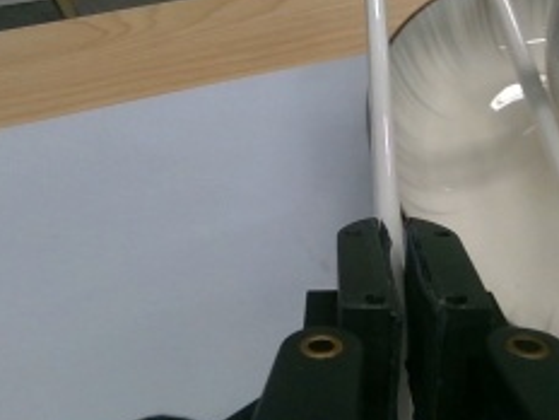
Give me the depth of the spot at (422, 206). 164 millimeters
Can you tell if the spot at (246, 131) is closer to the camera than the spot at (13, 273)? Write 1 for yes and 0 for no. 0
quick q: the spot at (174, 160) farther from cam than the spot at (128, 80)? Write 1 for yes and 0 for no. 0
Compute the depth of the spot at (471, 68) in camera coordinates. 198 millimeters
